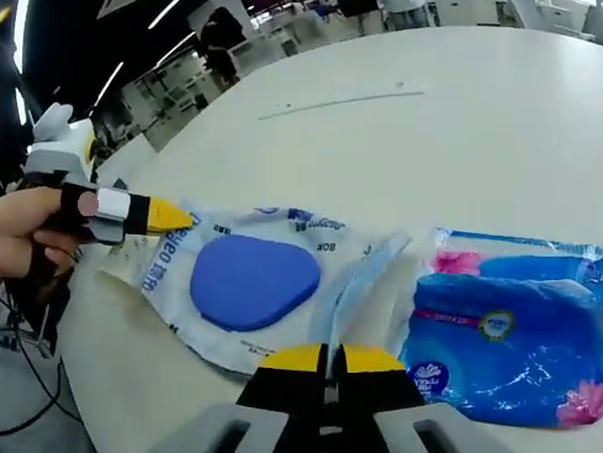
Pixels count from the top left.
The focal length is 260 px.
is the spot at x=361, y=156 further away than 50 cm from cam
nope

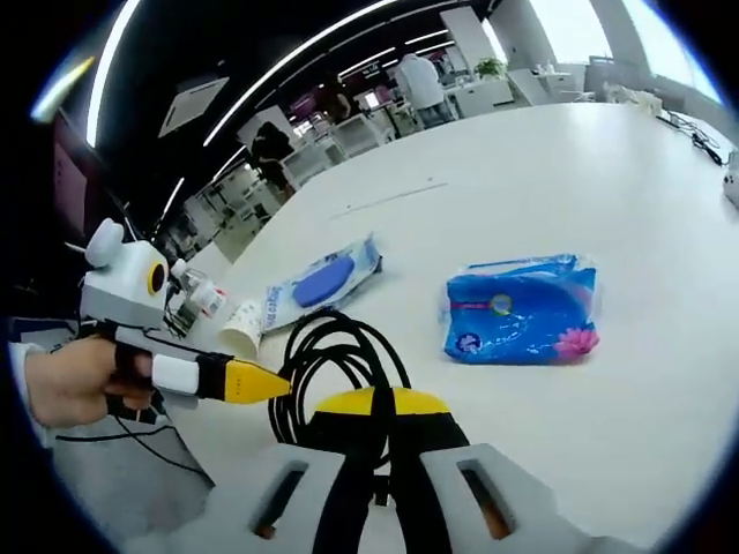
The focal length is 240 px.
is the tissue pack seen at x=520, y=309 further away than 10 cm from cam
yep

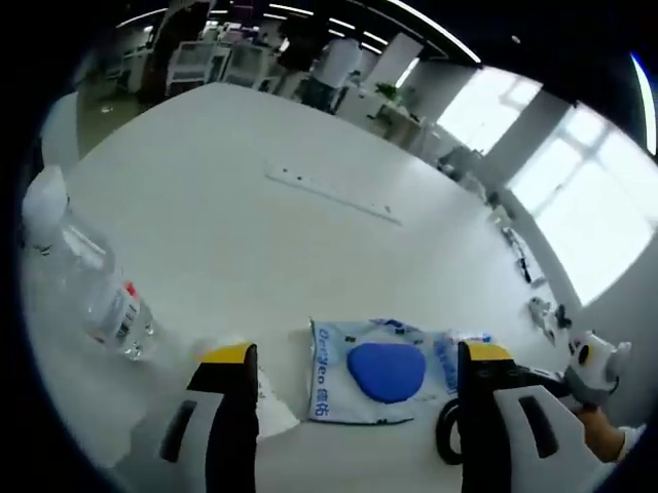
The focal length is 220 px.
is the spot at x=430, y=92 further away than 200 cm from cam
yep

